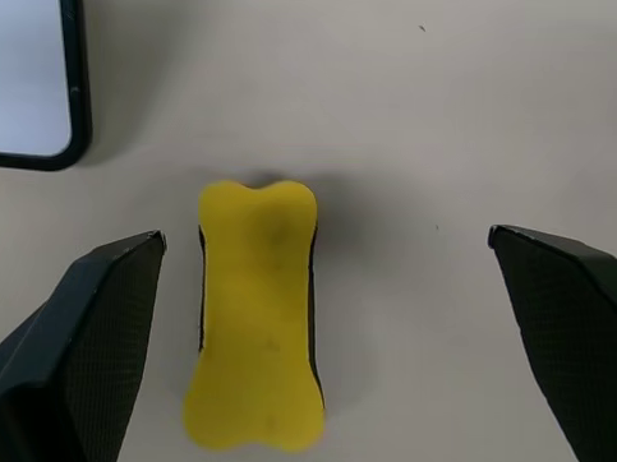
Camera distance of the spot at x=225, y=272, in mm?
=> 139 millimetres
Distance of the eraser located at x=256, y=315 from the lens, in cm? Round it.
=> 14 centimetres
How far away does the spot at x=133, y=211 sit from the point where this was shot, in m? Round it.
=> 0.15 metres
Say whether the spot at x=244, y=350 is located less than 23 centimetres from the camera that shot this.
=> yes
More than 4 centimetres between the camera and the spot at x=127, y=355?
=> yes
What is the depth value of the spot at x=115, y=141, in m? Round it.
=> 0.15 metres
